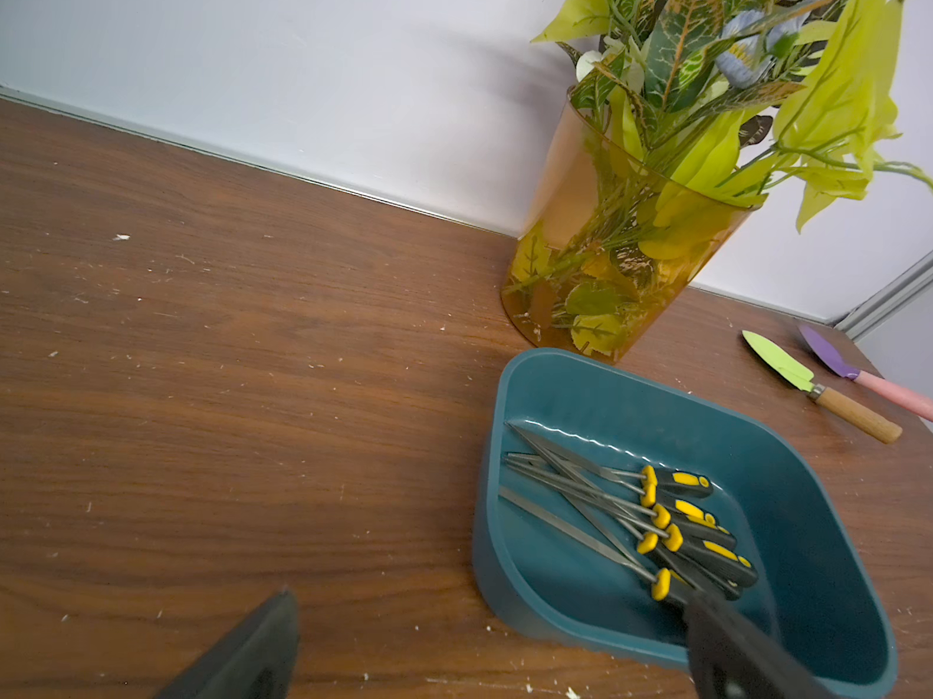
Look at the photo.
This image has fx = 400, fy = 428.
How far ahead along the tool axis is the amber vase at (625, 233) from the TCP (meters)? 0.246
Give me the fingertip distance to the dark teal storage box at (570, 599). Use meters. 0.169
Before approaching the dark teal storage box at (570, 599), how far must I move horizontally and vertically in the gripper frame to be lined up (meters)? 0.050 right; 0.132 down
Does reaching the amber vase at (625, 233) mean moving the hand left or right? right
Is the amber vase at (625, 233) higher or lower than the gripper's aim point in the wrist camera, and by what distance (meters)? 0.042 up
